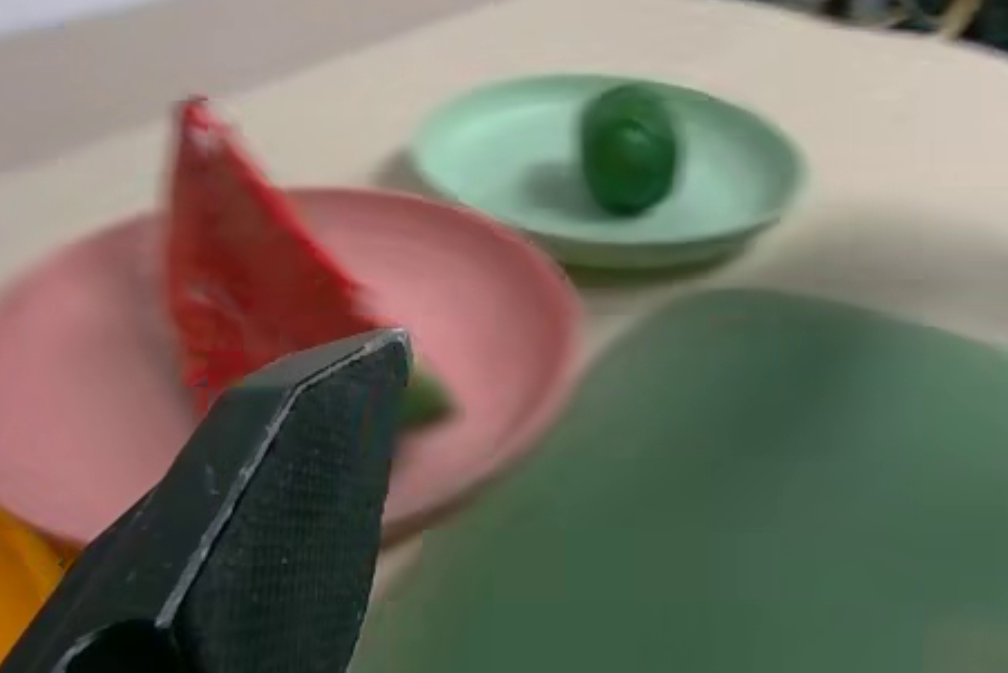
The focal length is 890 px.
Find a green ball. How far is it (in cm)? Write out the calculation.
Pixel: (629, 133)
Edges: (629, 86), (629, 213)
Apparent size = 213 - 86 = 127 px
True size ~ 6.1 cm
Distance from the camera = focal length * true size / apparent size = 890 * 6.1 / 127 = 42.7 cm
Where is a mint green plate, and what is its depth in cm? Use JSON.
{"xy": [495, 150], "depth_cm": 46.3}
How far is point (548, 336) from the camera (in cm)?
31.5
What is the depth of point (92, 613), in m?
0.056
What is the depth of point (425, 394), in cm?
28.2
